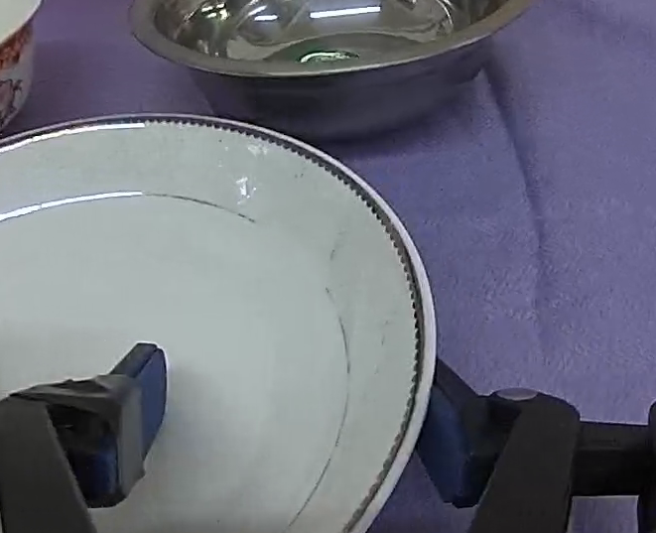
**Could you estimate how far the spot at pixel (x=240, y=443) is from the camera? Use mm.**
Close to 141 mm.

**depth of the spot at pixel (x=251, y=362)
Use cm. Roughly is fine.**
15 cm or so.

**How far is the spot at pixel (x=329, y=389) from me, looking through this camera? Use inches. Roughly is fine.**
6 in.

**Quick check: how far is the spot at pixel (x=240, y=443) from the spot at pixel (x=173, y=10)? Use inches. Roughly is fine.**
It's about 7 in.

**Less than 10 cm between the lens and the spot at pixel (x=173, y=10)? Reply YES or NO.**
NO

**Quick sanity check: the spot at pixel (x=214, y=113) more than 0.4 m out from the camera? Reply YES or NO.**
NO

